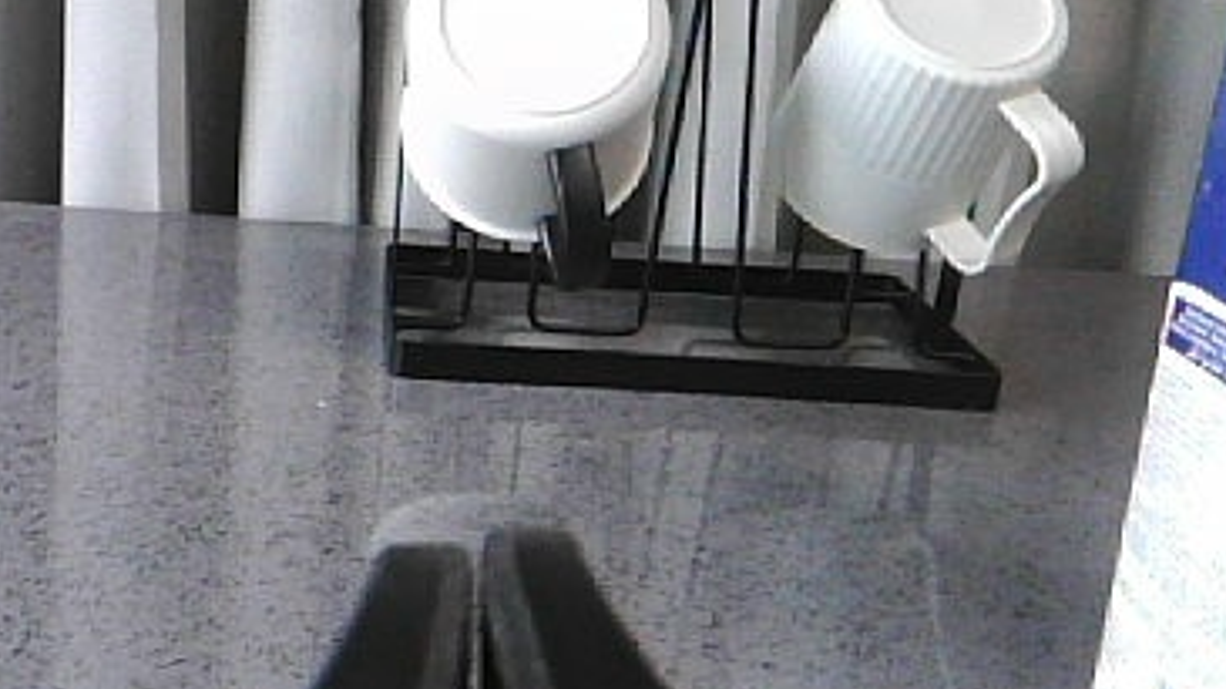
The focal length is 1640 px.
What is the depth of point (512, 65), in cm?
52.2
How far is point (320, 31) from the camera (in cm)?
75.2
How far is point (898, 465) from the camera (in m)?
0.55
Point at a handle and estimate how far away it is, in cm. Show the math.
Location: (576, 233)
Endpoints: (556, 153), (589, 284)
Size in pixels = sqrt((589 - 556)^2 + (284 - 153)^2) = 135 px
Actual size: about 4.4 cm
Depth = focal length * actual size / size in pixels = 1640 * 4.4 / 135 = 53.5 cm
